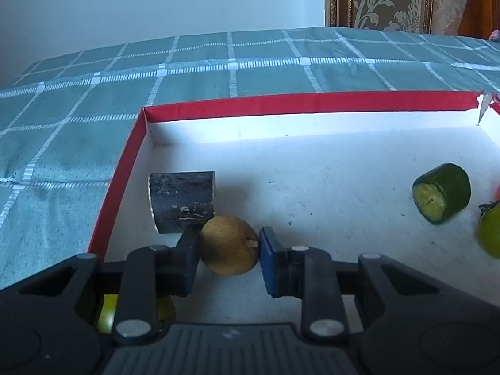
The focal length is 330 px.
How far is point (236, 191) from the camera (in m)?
0.212
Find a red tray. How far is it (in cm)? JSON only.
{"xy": [117, 192], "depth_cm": 18.0}
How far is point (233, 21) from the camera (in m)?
0.758
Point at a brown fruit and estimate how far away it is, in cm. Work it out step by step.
Pixel: (229, 245)
Edges: (228, 215), (228, 276)
Size in pixels = 276 - 215 = 61 px
Actual size ≈ 2.8 cm
Depth = focal length · actual size / size in pixels = 330 · 2.8 / 61 = 15.1 cm
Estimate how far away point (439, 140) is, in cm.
24.2
